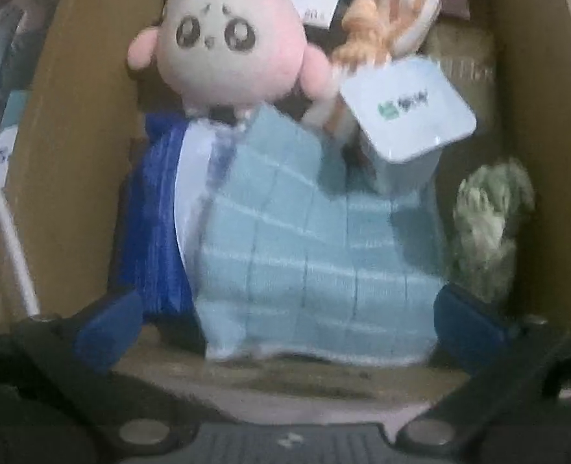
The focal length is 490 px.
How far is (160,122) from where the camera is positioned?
0.284m

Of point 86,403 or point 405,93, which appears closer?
point 86,403

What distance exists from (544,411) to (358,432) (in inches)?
1.16

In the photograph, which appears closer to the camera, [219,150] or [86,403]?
[86,403]

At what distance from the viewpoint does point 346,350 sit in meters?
0.267

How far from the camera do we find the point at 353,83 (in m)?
0.262

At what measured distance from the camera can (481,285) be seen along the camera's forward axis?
0.820 ft

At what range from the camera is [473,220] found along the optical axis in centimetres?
23.6

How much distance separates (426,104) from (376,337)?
132 mm

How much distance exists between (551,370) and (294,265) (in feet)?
0.582

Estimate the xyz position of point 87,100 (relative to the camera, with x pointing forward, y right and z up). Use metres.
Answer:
(0.259, -0.115, 0.074)

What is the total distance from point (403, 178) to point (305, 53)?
0.097 m

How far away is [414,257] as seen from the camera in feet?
0.884

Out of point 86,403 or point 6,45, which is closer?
point 86,403

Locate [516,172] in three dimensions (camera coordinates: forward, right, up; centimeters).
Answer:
(24.8, 12.9, 3.1)

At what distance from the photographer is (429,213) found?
285 millimetres

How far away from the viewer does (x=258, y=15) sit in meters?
0.264
